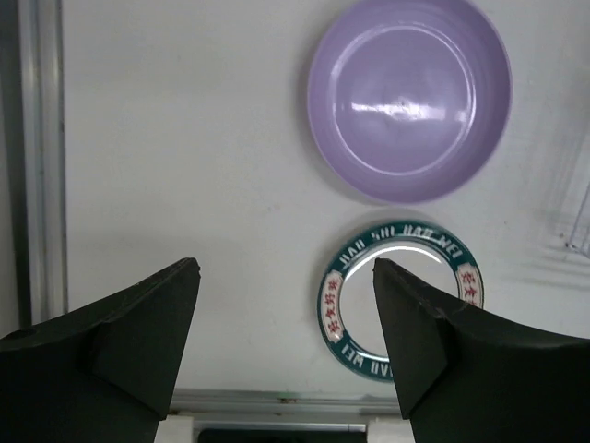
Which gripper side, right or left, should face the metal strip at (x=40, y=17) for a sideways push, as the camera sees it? left
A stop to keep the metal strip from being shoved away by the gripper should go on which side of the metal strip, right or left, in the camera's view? left
